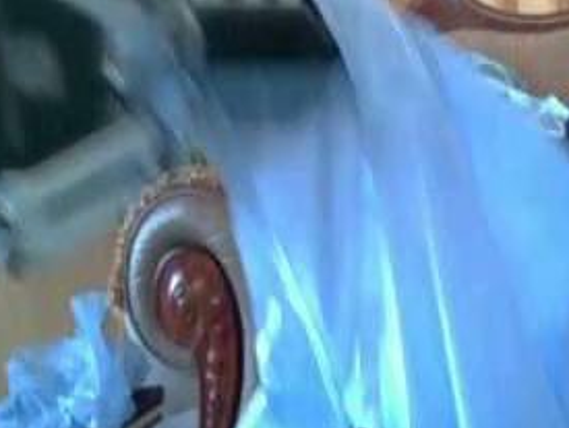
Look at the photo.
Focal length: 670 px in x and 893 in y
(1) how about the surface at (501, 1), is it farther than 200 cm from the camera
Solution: Yes.
